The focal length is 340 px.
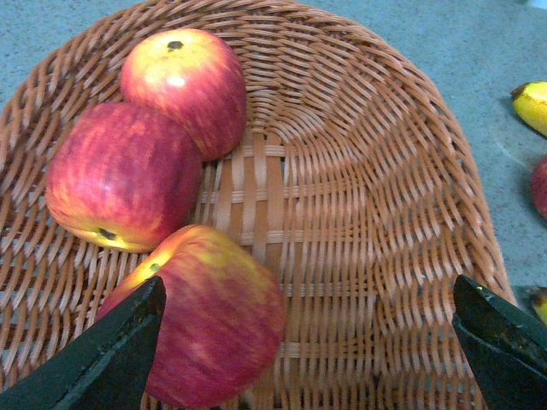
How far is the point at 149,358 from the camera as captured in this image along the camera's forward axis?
0.295 ft

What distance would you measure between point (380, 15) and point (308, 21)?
0.167m

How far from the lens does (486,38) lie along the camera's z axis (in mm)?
351

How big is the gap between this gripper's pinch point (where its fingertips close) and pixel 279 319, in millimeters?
44

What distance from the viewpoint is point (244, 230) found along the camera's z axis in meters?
0.208

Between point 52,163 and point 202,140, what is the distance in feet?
0.228

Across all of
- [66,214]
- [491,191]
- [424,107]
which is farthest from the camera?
[491,191]

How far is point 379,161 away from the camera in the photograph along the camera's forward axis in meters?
0.224

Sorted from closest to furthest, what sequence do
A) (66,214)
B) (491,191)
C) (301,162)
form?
1. (66,214)
2. (301,162)
3. (491,191)

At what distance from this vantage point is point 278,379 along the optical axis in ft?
0.568

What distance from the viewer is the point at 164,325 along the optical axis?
114mm

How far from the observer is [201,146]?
0.601 feet

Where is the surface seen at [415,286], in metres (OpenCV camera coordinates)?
(0.076, 0.040, 0.180)

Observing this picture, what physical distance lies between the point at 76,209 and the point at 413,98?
0.194m

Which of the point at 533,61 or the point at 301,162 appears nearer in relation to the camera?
the point at 301,162

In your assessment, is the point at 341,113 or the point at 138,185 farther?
the point at 341,113

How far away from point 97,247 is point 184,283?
9.5 cm

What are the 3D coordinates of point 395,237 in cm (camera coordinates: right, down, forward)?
(7.2, 1.6, 20.1)

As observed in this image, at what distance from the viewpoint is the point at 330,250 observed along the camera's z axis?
0.208m

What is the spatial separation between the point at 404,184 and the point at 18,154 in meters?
0.205

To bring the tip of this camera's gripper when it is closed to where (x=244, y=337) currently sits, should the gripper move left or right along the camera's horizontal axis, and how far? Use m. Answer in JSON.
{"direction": "left", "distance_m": 0.019}

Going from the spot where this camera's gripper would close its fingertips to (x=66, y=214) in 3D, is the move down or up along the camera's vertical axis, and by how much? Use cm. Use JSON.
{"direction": "up", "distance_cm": 1.9}

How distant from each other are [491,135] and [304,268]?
21.0cm

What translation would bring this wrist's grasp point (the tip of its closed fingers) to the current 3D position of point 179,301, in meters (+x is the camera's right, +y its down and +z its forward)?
(-0.041, 0.010, 0.016)

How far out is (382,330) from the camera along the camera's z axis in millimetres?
187

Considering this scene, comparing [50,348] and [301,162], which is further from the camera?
[301,162]

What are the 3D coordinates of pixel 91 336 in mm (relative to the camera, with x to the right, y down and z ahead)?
(-40, 27, 74)
